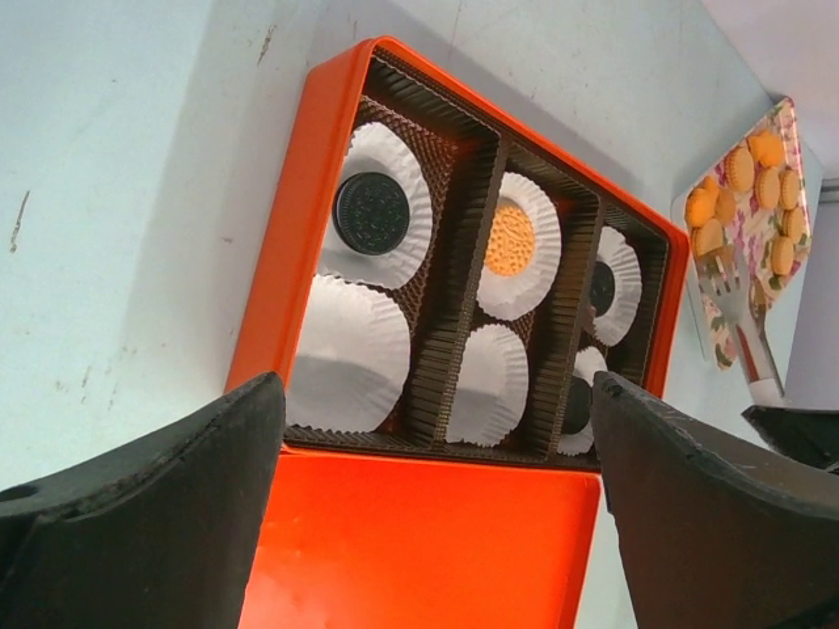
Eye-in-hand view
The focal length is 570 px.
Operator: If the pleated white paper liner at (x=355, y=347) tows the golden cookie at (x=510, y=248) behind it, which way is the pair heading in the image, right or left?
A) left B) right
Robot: A
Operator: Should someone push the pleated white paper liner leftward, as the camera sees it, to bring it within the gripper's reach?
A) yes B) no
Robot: B
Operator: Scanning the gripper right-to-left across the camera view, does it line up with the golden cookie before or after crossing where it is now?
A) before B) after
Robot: A
